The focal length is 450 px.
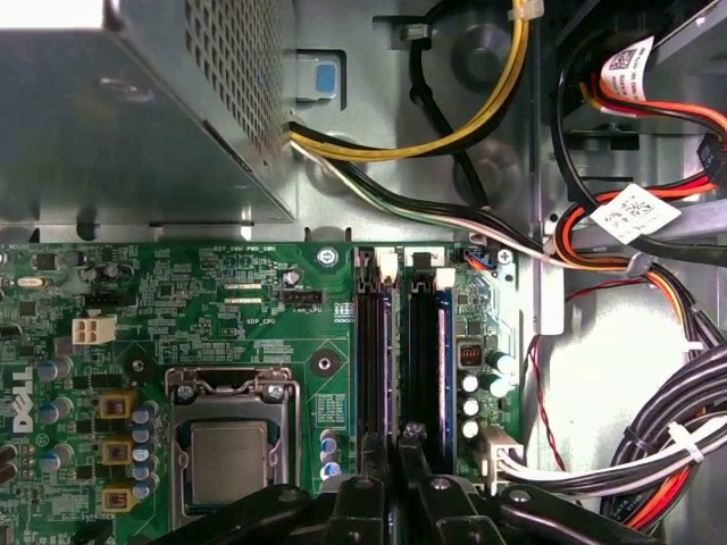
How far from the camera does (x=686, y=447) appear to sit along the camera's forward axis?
133 mm

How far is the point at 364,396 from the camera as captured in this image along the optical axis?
17.8 cm

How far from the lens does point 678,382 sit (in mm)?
140

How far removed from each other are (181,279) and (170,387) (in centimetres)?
4.3

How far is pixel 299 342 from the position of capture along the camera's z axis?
0.601 ft

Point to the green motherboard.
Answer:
(227, 301)

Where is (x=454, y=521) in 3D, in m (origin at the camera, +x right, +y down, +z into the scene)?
(0.017, 0.046, 0.084)

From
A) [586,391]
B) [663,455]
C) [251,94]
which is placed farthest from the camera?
[586,391]

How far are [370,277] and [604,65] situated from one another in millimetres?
105

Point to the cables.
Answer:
(671, 444)

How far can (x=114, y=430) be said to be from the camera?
0.179 metres

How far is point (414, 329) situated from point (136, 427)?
0.115 meters

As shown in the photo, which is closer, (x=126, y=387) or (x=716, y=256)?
(x=716, y=256)

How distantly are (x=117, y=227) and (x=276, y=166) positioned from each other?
0.296 feet

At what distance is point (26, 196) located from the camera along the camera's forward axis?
12.8 centimetres

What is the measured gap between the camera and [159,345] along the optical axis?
181mm

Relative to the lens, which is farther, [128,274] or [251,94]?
[128,274]

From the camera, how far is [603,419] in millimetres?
203

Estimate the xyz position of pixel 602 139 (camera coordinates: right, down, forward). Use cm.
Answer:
(10.4, -6.0, 19.3)
